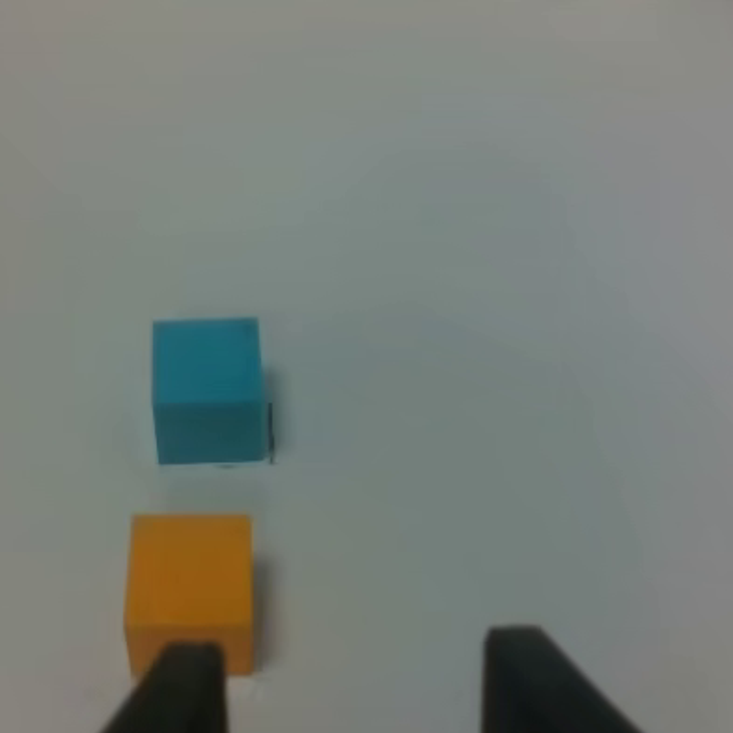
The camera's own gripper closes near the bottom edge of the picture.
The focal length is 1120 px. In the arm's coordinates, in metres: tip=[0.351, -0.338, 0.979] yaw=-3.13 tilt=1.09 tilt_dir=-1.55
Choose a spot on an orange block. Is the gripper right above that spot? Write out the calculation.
Orange block: pixel (187, 560)
Going straight down, the gripper lands: below the image
Gap right in the image ≈ -0.045 m
Gap up in the image ≈ 0.142 m
Image right, in the arm's axes = (cos(yaw), sin(yaw)) = (cos(-3.13), sin(-3.13)) = (-1.000, -0.012)
Image up, in the arm's axes = (-sin(yaw), cos(yaw)) = (0.012, -1.000)
Move = gap right × image right + gap up × image up = -0.045 × (-1.000, -0.012) + 0.142 × (0.012, -1.000) = (0.047, -0.141) m
Goal = tip + move = (0.351, -0.338) + (0.047, -0.141) = (0.398, -0.479) m
Distance to move = √(0.047² + (-0.141)²) = 0.149 m
Lined up (within 0.02 m)? 0.149 ≥ 0.02, so no
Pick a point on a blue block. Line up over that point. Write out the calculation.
Blue block: pixel (209, 383)
Going straight down, the gripper lands: below the image
Gap right in the image ≈ -0.041 m
Gap up in the image ≈ 0.213 m
Image right, in the arm's axes = (cos(yaw), sin(yaw)) = (cos(-3.13), sin(-3.13)) = (-1.000, -0.012)
Image up, in the arm's axes = (-sin(yaw), cos(yaw)) = (0.012, -1.000)
Move = gap right × image right + gap up × image up = -0.041 × (-1.000, -0.012) + 0.213 × (0.012, -1.000) = (0.044, -0.213) m
Goal = tip + move = (0.351, -0.338) + (0.044, -0.213) = (0.395, -0.551) m
Distance to move = √(0.044² + (-0.213)²) = 0.217 m
Lined up before moving (within 0.02 m)? 0.217 ≥ 0.02, so no
